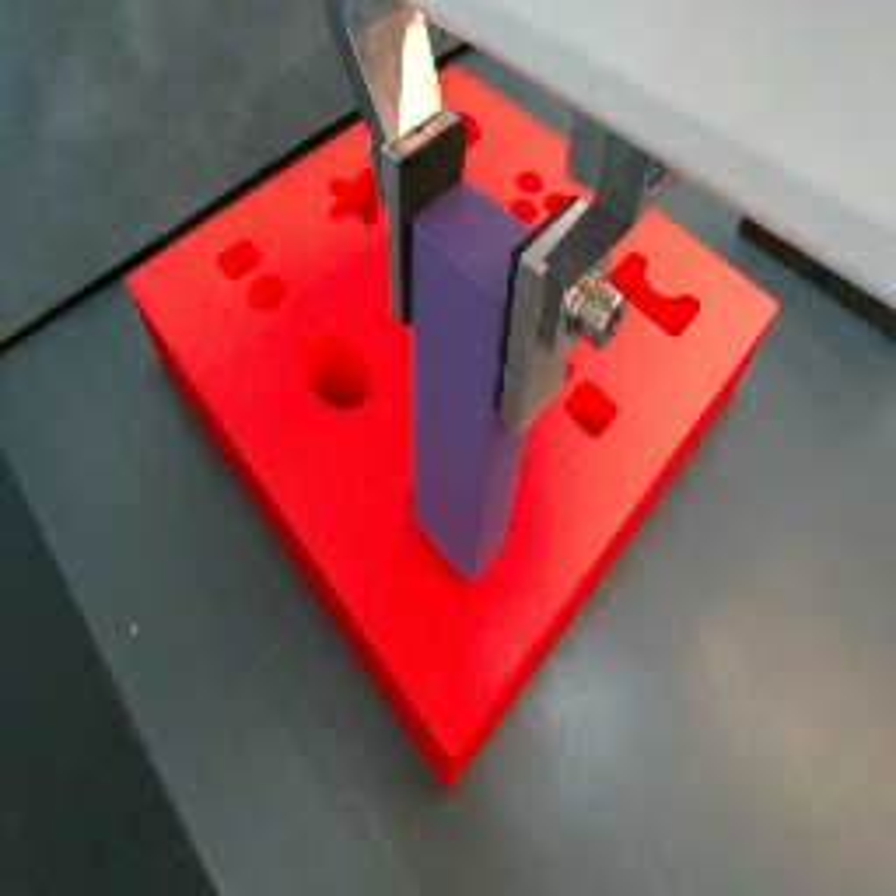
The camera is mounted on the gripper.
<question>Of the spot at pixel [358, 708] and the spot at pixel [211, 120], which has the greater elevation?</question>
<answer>spot at pixel [211, 120]</answer>
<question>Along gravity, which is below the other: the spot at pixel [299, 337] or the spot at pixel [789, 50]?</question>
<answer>spot at pixel [299, 337]</answer>
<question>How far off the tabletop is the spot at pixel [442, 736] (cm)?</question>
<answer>4.8</answer>
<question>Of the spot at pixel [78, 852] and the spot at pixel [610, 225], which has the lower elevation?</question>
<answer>spot at pixel [78, 852]</answer>
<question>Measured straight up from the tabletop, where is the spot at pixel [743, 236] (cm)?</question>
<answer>0.0</answer>
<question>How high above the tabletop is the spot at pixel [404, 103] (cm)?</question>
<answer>16.2</answer>
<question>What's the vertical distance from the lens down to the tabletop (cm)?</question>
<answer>23.2</answer>
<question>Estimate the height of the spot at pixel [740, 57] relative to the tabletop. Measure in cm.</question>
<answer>20.2</answer>
